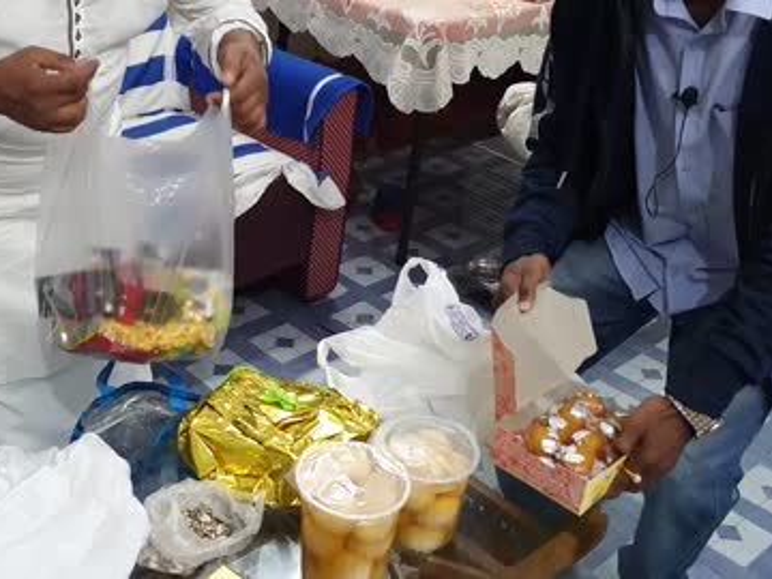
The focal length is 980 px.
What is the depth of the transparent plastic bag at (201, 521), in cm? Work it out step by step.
Opposite edges: (143, 506), (264, 506)
Actual span ≈ 13.0 cm
Apparent span = 264 - 143 = 121 px
Distance from the camera = focal length × actual span / apparent span = 980 × 13.0 / 121 = 105.3 cm
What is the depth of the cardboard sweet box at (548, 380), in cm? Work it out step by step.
Opposite edges: (538, 289), (589, 510)
Actual span ≈ 26.6 cm
Apparent span = √((589 - 538)² + (510 - 289)²) = 227 px
Distance from the camera = focal length × actual span / apparent span = 980 × 26.6 / 227 = 114.8 cm
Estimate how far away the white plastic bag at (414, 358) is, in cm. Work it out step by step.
Opposite edges: (412, 256), (412, 414)
Actual span ≈ 23.4 cm
Apparent span = 414 - 256 = 158 px
Distance from the camera = focal length × actual span / apparent span = 980 × 23.4 / 158 = 145.1 cm
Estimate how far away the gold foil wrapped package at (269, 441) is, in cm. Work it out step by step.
Opposite edges: (177, 443), (377, 416)
Actual span ≈ 24.2 cm
Apparent span = √((377 - 177)² + (443 - 416)²) = 202 px
Distance from the camera = focal length × actual span / apparent span = 980 × 24.2 / 202 = 117.4 cm
